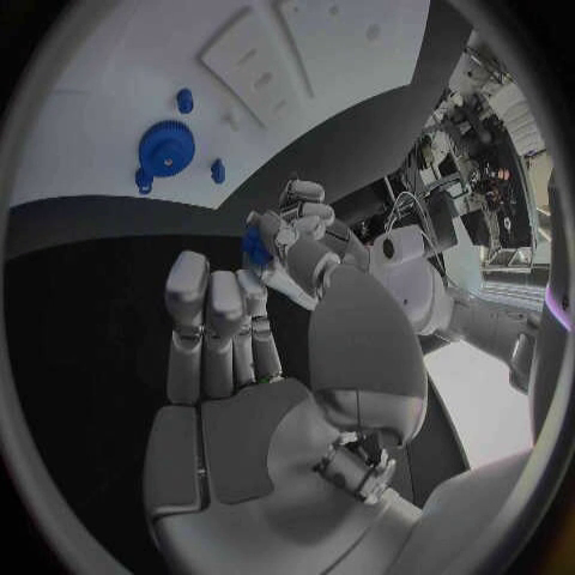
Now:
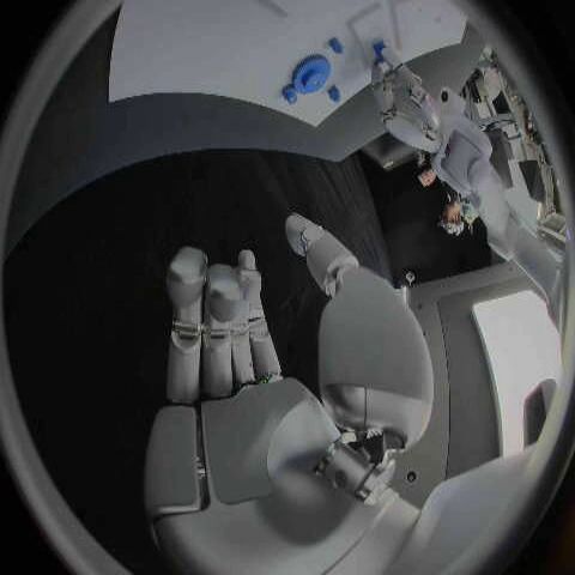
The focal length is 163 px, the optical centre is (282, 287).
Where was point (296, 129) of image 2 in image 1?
[190, 213]
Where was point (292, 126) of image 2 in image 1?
[182, 210]
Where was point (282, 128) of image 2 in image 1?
[167, 214]
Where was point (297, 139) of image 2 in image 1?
[199, 222]
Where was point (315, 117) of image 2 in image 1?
[211, 199]
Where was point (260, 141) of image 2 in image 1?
[145, 229]
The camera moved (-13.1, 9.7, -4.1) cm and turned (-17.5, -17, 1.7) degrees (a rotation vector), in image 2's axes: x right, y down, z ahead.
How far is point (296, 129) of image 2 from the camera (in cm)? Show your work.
Same point in image 1: (190, 213)
Lens distortion: too large to triangulate
Depth by eye ≈ 30.3 cm
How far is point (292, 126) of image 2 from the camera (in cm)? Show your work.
Same point in image 1: (182, 210)
Lens distortion: too large to triangulate
Depth by eye ≈ 28.4 cm
